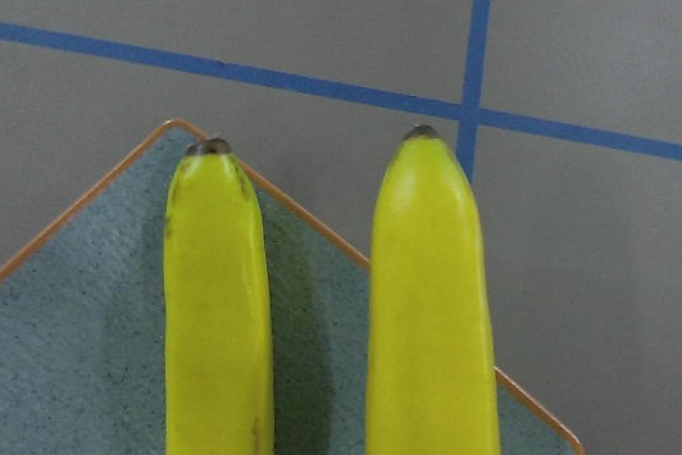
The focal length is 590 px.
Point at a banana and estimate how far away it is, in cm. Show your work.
Location: (216, 285)
Edge pixels: (166, 364), (271, 363)
Apparent span = √((271 − 166)² + (364 − 363)²) = 105 px
True span ≈ 3.5 cm
Distance from the camera = focal length × true span ÷ apparent span = 590 × 3.5 ÷ 105 = 19.7 cm
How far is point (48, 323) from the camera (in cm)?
22.3
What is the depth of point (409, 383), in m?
0.170
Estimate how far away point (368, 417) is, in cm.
17.7
